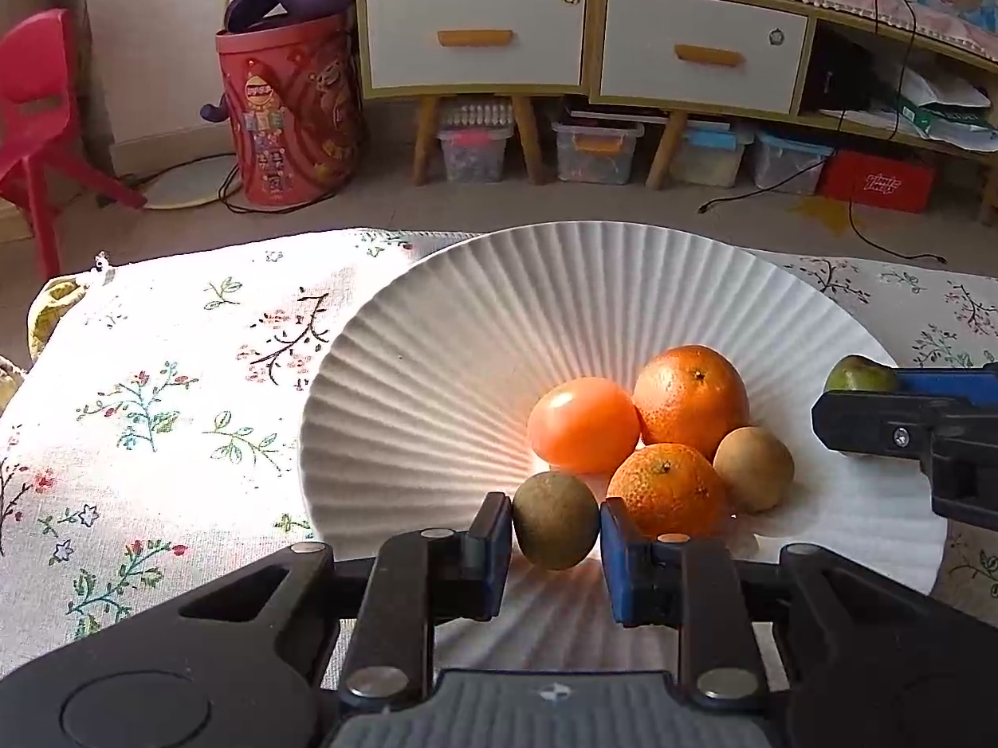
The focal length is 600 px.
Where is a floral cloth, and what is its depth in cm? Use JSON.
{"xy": [151, 402], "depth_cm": 20.6}
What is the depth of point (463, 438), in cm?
19.6
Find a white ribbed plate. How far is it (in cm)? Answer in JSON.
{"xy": [445, 402], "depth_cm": 20.1}
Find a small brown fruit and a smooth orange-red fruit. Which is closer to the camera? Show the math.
Small brown fruit: pixel (555, 531), depth: about 14.0 cm
Smooth orange-red fruit: pixel (583, 414), depth: about 19.1 cm
Depths: 14.0 < 19.1
Closer: small brown fruit
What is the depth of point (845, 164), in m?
1.077
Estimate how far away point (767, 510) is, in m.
0.185
